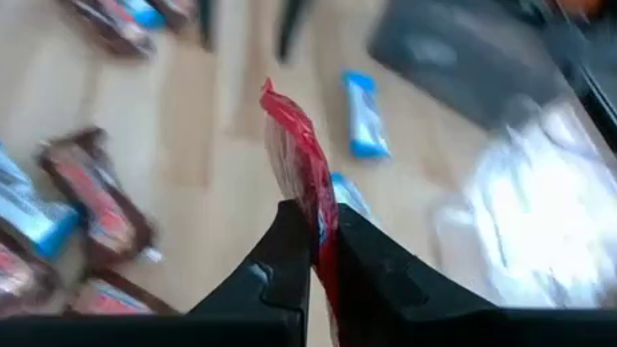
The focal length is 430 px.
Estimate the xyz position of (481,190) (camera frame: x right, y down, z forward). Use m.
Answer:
(0.152, 0.014, 0.394)

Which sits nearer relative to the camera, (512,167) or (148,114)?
(148,114)

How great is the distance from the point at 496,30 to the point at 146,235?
0.437 metres

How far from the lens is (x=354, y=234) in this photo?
87 mm

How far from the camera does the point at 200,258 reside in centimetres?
26.7

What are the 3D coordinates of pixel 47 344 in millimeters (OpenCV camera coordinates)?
(-21, 14, 35)

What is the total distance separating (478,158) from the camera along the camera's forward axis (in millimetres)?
419

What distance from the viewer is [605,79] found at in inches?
103.47

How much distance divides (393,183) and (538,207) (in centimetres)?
15.0

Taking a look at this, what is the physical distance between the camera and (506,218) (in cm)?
38.5

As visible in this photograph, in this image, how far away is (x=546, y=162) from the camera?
0.453 metres

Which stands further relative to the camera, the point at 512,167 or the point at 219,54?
the point at 512,167

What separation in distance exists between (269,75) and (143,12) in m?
0.120

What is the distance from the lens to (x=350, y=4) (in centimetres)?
50.3

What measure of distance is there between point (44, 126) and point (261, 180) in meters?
0.151

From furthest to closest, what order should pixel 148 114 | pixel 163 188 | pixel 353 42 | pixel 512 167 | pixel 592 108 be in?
pixel 592 108
pixel 353 42
pixel 512 167
pixel 148 114
pixel 163 188

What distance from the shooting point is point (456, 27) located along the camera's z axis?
39.6 cm
